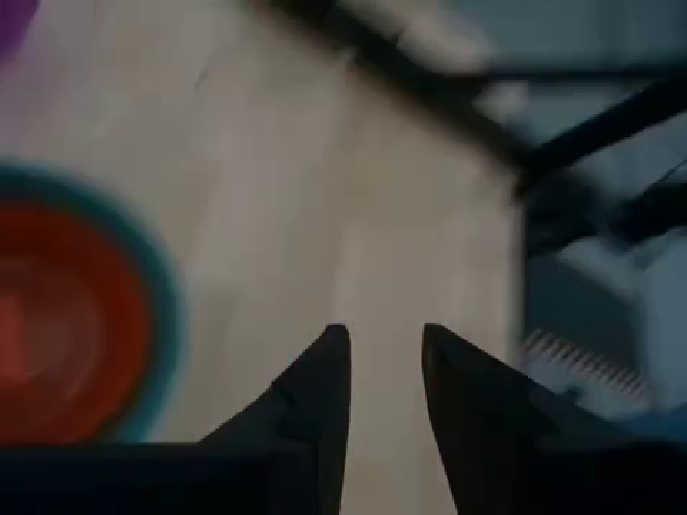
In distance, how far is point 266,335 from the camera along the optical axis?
380 millimetres

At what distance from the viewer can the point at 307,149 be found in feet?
1.519

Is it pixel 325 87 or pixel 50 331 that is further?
pixel 325 87

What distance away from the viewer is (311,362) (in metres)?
0.082

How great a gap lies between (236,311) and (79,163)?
15.8cm

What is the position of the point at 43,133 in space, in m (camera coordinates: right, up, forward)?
(-0.214, 0.089, 0.331)

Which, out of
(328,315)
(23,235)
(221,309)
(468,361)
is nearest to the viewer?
(468,361)

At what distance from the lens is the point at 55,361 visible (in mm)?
248

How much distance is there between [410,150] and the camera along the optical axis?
0.548 m

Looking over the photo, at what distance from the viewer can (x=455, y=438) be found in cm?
8.3

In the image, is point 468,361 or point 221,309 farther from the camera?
point 221,309

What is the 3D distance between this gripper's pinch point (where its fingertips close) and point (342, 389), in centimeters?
3.2

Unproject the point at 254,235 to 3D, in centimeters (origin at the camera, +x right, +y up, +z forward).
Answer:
(-7.7, 1.9, 40.1)

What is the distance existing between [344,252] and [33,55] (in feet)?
0.960

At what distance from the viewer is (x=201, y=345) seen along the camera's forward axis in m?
0.349

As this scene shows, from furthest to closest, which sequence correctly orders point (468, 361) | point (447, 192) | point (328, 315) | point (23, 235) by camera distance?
point (447, 192) > point (328, 315) > point (23, 235) > point (468, 361)

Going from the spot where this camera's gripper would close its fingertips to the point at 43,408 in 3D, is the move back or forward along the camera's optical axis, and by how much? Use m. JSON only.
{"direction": "forward", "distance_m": 0.126}

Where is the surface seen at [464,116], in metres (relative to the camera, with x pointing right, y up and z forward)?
(0.159, 0.185, 0.608)

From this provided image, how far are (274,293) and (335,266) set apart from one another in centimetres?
7.2

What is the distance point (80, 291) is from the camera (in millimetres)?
260

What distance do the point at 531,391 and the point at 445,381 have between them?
1.8cm

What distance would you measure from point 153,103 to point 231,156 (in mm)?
74

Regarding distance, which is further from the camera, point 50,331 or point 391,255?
point 391,255

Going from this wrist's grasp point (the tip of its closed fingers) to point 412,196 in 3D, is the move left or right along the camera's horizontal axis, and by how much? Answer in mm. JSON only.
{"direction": "right", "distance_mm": 68}

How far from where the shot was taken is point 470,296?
0.533 metres

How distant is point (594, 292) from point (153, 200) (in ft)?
2.029

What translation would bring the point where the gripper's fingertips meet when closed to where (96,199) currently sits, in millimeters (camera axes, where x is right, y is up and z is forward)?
(-145, 51, 142)
